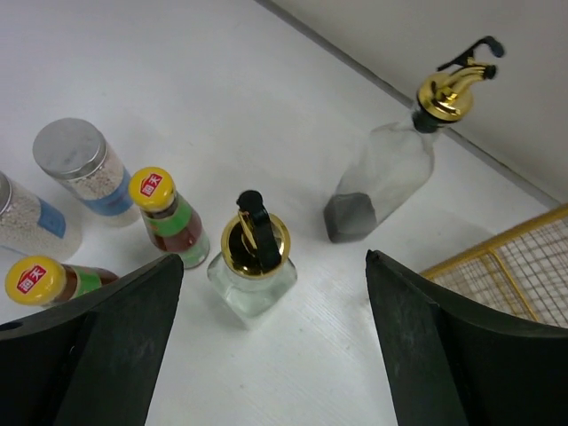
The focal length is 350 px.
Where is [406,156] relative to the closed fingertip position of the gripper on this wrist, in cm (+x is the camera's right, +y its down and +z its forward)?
(9.8, -6.5, 12.0)

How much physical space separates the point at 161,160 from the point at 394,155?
322 millimetres

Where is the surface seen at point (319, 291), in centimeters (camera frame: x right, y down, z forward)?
(4.2, 9.4, 43.3)

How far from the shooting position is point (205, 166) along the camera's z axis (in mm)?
476

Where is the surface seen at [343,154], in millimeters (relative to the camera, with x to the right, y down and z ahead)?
(82, -87, 503)

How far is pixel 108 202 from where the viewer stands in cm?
36.8

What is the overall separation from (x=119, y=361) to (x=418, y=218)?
0.45 metres

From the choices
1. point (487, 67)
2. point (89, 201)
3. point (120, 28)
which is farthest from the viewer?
point (120, 28)

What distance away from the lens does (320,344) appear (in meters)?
0.41

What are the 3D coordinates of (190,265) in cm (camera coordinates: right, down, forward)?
(-11.0, 5.8, 40.4)

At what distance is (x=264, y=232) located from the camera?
14.4cm

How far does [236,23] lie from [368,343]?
0.52m

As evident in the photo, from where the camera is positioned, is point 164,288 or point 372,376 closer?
point 164,288

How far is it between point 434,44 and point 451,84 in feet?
1.04

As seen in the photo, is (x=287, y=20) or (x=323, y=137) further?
(x=287, y=20)

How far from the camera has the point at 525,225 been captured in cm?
40.8

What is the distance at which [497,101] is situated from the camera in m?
0.48

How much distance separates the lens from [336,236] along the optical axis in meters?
0.43

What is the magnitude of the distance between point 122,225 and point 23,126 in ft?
0.67

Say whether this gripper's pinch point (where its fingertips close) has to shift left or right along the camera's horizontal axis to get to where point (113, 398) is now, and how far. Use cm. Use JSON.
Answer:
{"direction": "left", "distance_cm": 4.0}

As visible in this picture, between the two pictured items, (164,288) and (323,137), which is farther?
(323,137)

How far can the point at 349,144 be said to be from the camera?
51.1 centimetres

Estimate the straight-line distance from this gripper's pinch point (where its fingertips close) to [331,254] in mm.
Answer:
310

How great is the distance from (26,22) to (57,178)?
392 mm

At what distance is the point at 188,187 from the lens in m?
0.46

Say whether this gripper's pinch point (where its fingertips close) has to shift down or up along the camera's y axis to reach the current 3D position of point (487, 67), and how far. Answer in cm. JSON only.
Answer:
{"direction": "up", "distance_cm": 10.2}

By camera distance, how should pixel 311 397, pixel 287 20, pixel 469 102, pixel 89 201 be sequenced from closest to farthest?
pixel 469 102 → pixel 89 201 → pixel 311 397 → pixel 287 20
